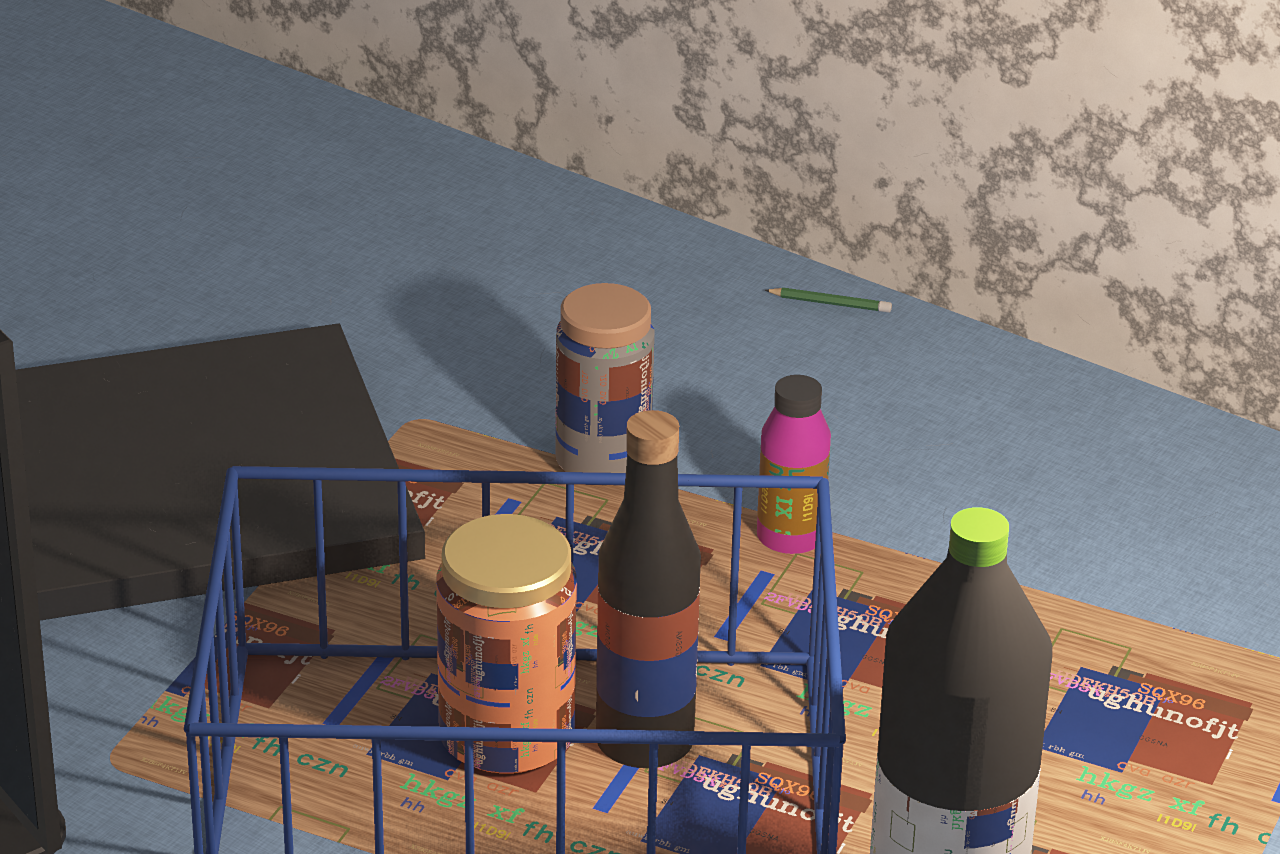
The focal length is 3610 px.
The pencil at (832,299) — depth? 8.5 feet
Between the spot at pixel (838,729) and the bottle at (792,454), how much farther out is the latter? 1.1 feet
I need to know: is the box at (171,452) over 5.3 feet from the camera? yes
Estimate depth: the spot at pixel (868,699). 7.3 feet
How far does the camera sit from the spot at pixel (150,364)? 8.1 feet
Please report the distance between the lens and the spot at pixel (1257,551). 7.7 feet
